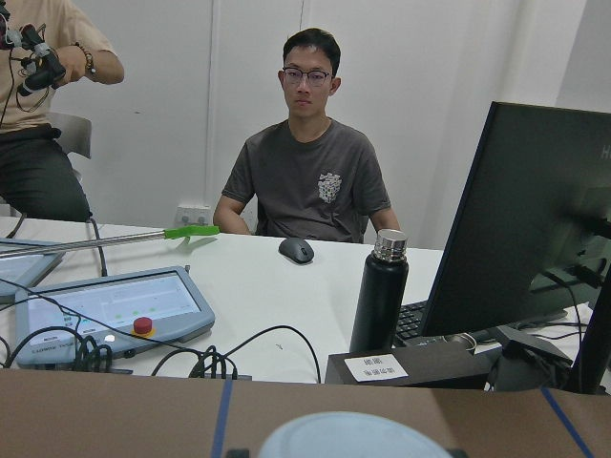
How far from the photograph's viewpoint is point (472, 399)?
0.540 meters

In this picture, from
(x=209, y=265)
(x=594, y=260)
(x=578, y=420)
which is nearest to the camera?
(x=578, y=420)

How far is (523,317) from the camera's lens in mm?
678

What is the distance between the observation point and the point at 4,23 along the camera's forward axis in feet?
3.228

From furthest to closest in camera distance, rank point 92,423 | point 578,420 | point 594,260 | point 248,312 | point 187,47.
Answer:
point 187,47, point 248,312, point 594,260, point 578,420, point 92,423

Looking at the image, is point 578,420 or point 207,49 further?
point 207,49

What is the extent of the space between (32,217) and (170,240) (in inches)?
18.26

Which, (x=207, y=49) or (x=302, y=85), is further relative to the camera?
(x=207, y=49)

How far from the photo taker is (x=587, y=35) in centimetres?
159.0

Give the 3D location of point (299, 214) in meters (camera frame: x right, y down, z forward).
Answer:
(-0.024, -0.044, 1.465)

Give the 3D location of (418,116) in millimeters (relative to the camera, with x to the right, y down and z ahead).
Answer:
(597, -591, 2355)

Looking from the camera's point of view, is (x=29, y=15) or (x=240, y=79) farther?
(x=240, y=79)

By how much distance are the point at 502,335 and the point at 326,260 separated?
0.467 metres

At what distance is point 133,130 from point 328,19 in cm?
112.2

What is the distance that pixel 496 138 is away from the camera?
48.8cm

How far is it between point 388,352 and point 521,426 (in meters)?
0.208

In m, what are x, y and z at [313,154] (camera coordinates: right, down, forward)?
(0.023, -0.241, 1.447)

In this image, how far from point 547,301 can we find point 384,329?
10.13 inches

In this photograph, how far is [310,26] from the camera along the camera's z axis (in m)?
2.147

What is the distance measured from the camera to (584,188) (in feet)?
1.955

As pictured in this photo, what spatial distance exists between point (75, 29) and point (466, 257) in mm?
1442

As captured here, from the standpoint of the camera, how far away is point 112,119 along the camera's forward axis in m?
2.221

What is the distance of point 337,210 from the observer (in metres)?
1.469
